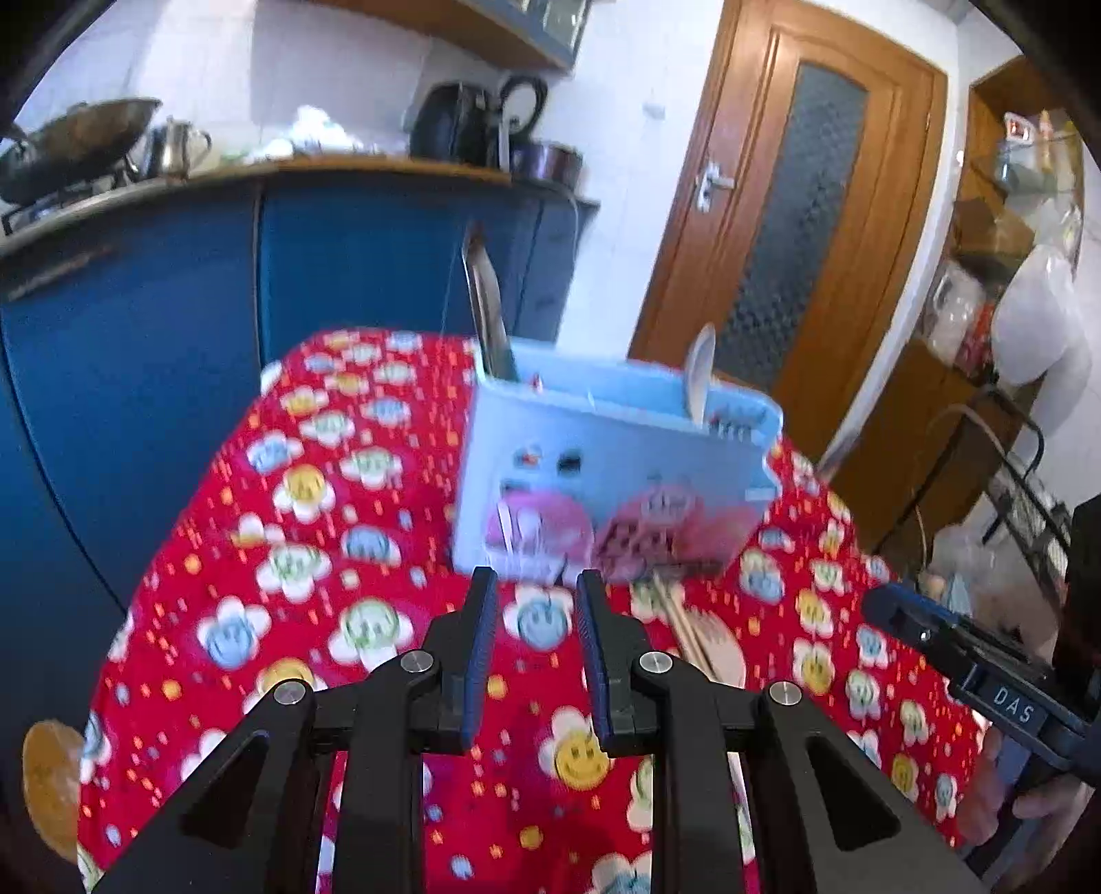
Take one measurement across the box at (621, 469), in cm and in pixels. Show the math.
Physical size ~ 12.4 cm
Endpoints: (608, 579), (634, 362)
Apparent size = sqrt((634 - 608)**2 + (579 - 362)**2) = 219 px
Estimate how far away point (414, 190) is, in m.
0.62
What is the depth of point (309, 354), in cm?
38.3
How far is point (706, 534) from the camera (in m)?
0.23
